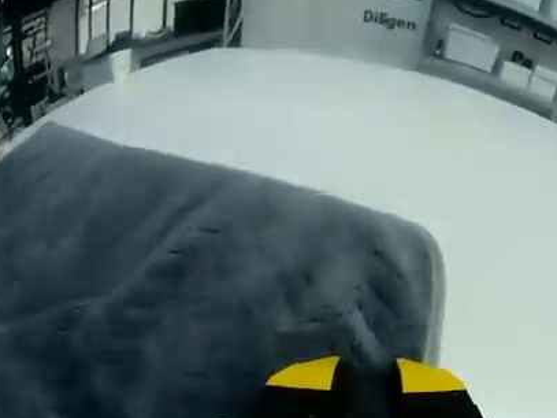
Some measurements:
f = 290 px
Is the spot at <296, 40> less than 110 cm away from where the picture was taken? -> no
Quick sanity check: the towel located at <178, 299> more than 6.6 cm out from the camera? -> yes
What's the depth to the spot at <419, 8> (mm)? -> approx. 1756 mm
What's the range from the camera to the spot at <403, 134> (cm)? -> approx. 32.6 cm
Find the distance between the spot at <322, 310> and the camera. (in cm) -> approx. 13.6 cm
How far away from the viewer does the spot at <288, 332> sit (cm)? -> approx. 12.8 cm
